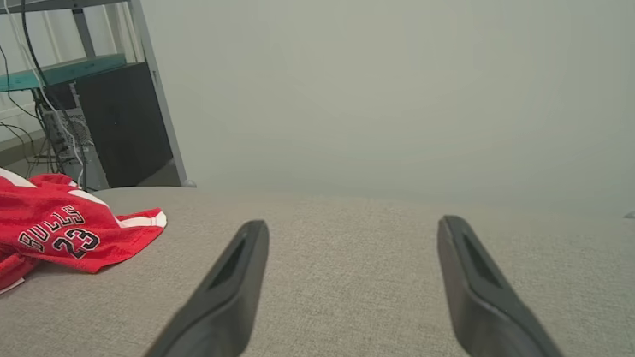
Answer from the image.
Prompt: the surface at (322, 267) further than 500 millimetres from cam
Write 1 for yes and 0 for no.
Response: 0

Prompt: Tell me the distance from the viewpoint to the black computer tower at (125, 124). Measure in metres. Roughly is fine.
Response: 1.75

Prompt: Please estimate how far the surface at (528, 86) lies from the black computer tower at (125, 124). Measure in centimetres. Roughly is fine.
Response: 155

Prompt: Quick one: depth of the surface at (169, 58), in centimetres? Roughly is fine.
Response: 93

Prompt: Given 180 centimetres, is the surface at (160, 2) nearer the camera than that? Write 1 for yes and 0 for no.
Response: 1

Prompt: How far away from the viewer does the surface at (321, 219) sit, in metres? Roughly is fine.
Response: 0.47

